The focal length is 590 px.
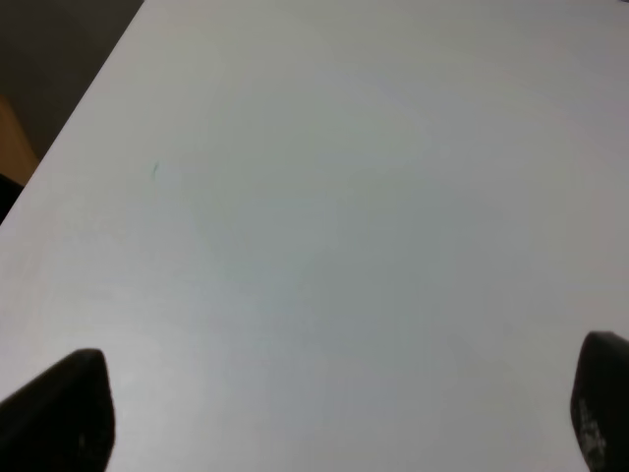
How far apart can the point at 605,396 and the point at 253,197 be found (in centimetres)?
28.3

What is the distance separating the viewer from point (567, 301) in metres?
0.360

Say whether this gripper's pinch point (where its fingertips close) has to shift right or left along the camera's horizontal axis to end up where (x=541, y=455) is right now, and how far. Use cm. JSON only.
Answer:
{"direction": "right", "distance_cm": 10.9}

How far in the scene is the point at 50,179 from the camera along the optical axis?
0.356 metres

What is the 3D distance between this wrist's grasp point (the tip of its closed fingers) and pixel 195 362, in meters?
0.196

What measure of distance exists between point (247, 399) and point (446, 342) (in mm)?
116

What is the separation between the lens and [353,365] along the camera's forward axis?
319 mm

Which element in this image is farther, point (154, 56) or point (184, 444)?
point (154, 56)

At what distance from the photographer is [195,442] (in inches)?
11.13

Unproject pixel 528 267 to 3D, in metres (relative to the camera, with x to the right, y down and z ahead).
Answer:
(0.129, 0.018, 0.372)

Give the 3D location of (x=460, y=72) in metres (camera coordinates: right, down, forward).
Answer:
(0.112, -0.133, 0.477)

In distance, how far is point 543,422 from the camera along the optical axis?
0.316 m

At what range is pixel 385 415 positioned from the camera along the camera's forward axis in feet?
1.001

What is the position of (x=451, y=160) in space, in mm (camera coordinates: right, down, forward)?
(93, -55, 419)

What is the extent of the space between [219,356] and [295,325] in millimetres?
44

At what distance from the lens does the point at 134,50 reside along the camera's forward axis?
437 millimetres

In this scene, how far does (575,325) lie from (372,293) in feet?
0.393

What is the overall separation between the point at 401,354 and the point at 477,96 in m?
0.233

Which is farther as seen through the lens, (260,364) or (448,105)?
(448,105)

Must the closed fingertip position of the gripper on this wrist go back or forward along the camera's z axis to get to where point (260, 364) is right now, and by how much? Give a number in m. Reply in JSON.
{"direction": "forward", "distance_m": 0.187}

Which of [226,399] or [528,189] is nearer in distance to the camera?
[226,399]

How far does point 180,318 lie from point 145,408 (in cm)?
5.0

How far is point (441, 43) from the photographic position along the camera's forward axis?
0.497 meters

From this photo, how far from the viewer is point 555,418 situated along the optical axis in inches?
12.48

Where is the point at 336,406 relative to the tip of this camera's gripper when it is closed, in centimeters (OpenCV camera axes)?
(0.5, 5.5, 18.0)
